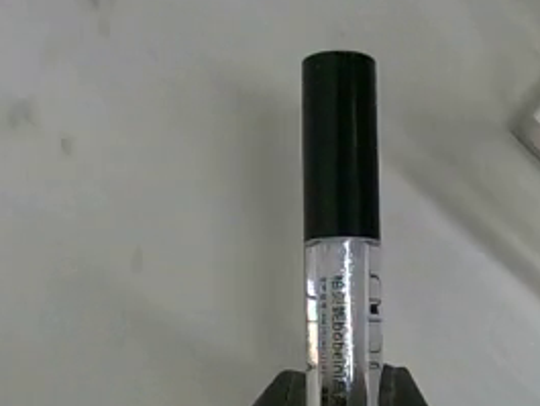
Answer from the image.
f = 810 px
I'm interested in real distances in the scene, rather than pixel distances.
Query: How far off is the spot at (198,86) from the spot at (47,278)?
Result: ~5.6 centimetres.
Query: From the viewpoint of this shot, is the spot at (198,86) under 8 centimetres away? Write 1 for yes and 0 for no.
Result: 0
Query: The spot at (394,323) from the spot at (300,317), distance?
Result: ~2.1 centimetres.
